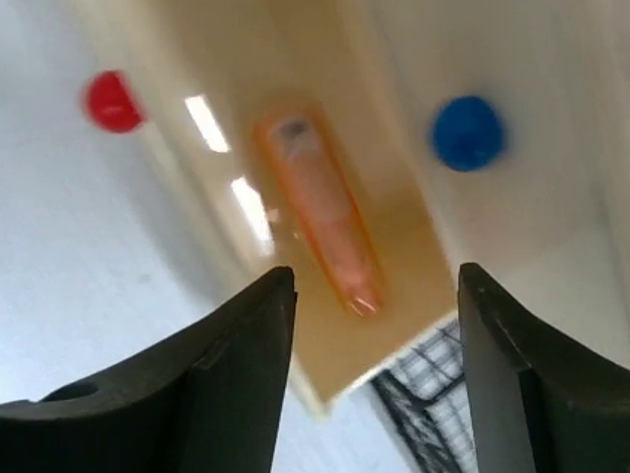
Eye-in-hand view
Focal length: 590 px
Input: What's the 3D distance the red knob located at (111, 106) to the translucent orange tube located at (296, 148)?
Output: 8.3 centimeters
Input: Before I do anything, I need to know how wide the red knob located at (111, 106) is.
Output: 1.4 centimeters
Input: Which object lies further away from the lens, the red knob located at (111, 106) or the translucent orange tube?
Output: The translucent orange tube
